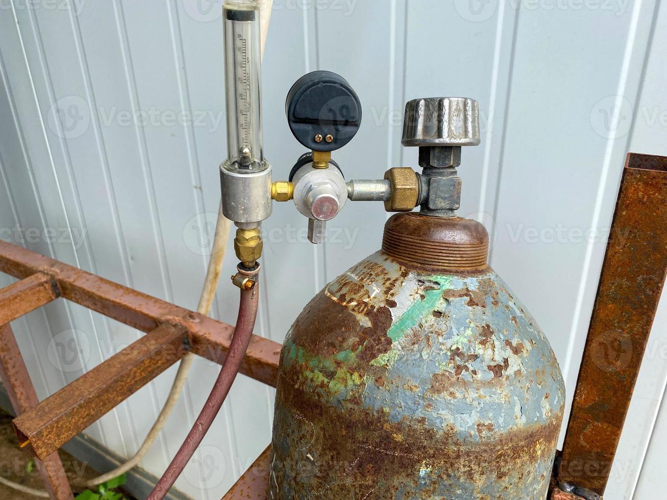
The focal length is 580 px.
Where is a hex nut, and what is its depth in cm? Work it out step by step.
Location: (402, 189)
Edge pixels: (401, 211), (403, 167)
Size in the image = sqrt((403 - 401)**2 + (211 - 167)**2) = 44 px
Actual size ~ 3.4 cm
Distance = focal length * actual size / size in the image = 580 * 3.4 / 44 = 44.8 cm
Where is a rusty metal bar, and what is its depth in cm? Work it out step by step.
Location: (99, 391)
Edge pixels: (21, 444), (185, 332)
Size in the image = sqrt((185 - 21)**2 + (444 - 332)**2) = 199 px
Actual size ~ 19.1 cm
Distance = focal length * actual size / size in the image = 580 * 19.1 / 199 = 55.7 cm
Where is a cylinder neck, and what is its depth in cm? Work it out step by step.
Location: (437, 243)
Edge pixels: (385, 233), (488, 250)
Size in the image = sqrt((488 - 385)**2 + (250 - 233)**2) = 104 px
Actual size ~ 7.8 cm
Distance = focal length * actual size / size in the image = 580 * 7.8 / 104 = 43.5 cm
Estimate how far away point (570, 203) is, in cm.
55.8
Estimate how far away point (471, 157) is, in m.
0.59
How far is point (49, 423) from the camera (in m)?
0.52
